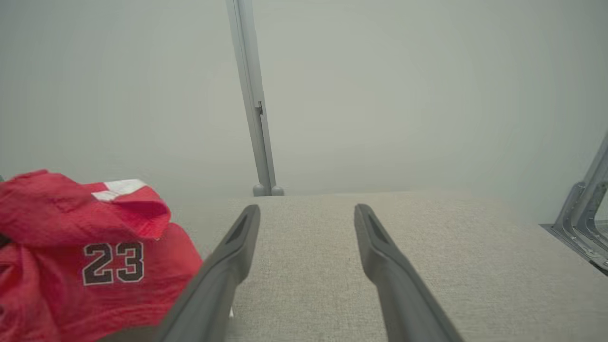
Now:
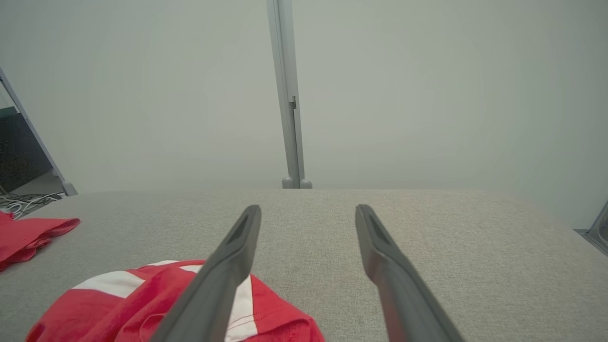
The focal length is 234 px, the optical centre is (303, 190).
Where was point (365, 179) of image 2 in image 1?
[337, 184]
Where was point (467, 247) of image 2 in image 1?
[434, 248]
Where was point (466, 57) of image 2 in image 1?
[427, 60]
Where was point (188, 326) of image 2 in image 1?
on the gripper
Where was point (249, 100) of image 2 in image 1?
[213, 106]
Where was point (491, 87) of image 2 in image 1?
[453, 89]
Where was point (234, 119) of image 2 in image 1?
[198, 126]
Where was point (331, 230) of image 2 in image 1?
[295, 238]
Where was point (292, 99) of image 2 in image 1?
[258, 104]
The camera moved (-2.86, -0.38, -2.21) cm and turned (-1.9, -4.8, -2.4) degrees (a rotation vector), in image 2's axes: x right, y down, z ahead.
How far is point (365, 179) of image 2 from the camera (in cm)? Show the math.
Match in image 1: (337, 184)
Lens distortion: small
With the camera's turn undone = (337, 184) rotated by (1.9, 4.8, 2.4) degrees = (358, 178)
Parallax in x = 358 - 365 = -7 px, too small to triangulate
Depth by eye ~ 75.9 cm
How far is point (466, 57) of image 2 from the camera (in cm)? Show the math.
Match in image 1: (427, 60)
Lens distortion: small
With the camera's turn undone = (427, 60) rotated by (1.9, 4.8, 2.4) degrees = (462, 49)
Parallax in y = 49 - 57 = -8 px, too small to triangulate
Depth by eye ~ 55.0 cm
